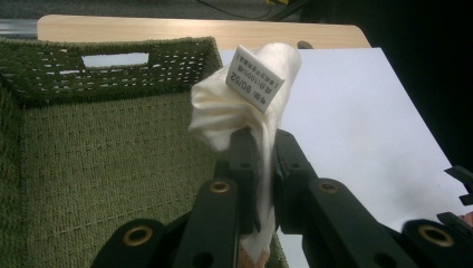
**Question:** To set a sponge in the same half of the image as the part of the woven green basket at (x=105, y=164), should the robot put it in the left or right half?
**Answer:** Left

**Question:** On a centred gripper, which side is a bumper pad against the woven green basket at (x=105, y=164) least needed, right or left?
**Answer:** Right

